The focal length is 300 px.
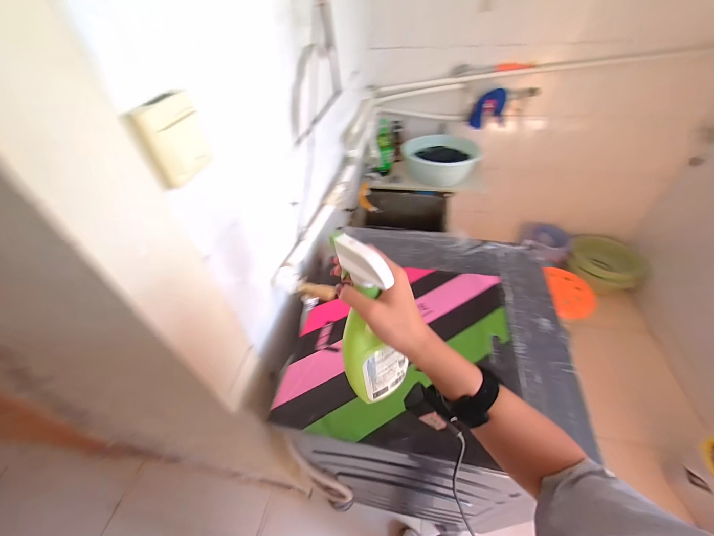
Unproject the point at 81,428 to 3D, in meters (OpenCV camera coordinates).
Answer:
(-1.018, 0.595, 1.116)

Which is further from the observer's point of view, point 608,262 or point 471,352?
point 608,262

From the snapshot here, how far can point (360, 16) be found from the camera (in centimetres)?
122.4

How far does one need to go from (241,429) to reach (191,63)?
4.066 feet

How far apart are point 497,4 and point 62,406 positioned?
2135mm

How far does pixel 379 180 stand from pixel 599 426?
57.57 inches

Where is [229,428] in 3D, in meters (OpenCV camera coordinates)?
(-0.513, 0.647, 1.215)

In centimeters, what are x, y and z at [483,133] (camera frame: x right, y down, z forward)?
(60.9, -64.8, 145.8)

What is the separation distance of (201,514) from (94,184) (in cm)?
130.1

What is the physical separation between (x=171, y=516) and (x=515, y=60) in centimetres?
225.2

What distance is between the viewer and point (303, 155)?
71.4 cm

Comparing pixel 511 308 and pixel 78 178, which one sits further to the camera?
pixel 511 308

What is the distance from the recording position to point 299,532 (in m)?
1.109

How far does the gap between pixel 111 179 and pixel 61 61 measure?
97 millimetres

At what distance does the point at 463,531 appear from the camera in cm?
104.9

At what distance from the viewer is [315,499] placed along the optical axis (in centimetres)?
115.1

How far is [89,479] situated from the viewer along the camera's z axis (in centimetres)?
170.9

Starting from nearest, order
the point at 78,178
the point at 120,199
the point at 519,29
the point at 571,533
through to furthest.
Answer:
the point at 571,533 < the point at 78,178 < the point at 120,199 < the point at 519,29

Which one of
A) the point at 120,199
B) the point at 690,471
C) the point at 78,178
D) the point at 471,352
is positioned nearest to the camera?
the point at 78,178

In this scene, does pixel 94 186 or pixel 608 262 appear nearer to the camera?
pixel 94 186

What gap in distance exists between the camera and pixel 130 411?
1102 mm

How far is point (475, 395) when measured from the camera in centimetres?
30.6

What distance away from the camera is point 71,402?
37.37 inches
